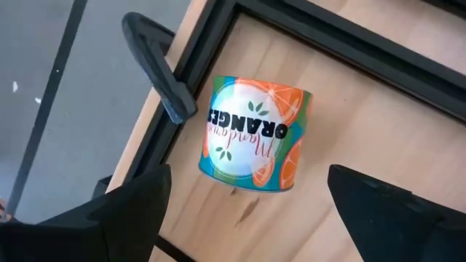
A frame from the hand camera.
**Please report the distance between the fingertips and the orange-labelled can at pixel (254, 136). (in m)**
About 0.025m.

